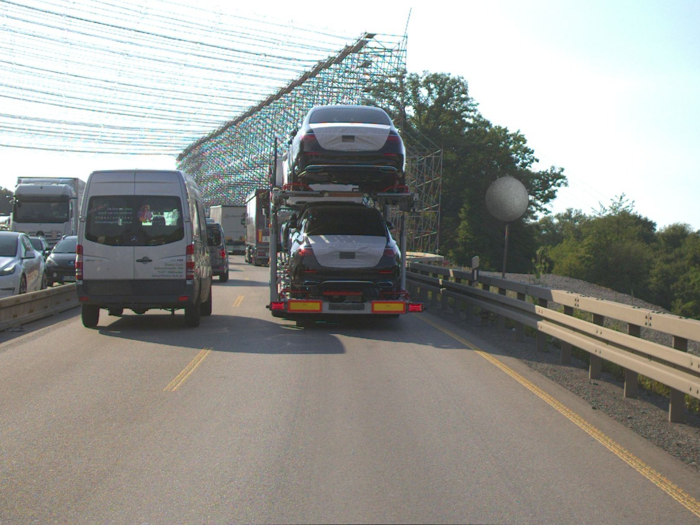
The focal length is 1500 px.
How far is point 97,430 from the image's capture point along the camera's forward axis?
38.8ft

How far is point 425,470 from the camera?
10.0m

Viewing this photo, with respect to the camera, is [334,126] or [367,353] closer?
[367,353]

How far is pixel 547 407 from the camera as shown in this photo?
543 inches

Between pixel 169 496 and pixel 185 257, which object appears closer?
pixel 169 496

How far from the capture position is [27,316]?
81.8ft

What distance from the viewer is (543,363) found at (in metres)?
18.7

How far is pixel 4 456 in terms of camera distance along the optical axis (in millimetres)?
10371

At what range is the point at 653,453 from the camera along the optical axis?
1097 cm

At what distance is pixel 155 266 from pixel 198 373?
7548mm

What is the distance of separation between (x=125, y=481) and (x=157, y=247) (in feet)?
48.1

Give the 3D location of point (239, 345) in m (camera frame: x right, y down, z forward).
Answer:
(-1.53, 1.14, 20.75)

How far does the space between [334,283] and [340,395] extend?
966 centimetres

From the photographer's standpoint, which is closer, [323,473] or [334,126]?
[323,473]

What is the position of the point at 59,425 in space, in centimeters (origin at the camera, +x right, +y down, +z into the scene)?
(-234, 131, 1211)

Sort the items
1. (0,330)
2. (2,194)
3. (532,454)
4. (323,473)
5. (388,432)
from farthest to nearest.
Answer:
1. (2,194)
2. (0,330)
3. (388,432)
4. (532,454)
5. (323,473)

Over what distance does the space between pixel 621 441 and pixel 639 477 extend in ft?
5.91

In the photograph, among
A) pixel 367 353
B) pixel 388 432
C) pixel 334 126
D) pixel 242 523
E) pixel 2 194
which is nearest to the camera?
pixel 242 523

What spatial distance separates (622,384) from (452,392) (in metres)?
2.44

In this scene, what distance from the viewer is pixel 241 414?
12940mm

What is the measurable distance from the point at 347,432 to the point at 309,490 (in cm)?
264

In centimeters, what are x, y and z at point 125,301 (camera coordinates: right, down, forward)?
(-355, 62, 2379)

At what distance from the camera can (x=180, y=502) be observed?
8.61m
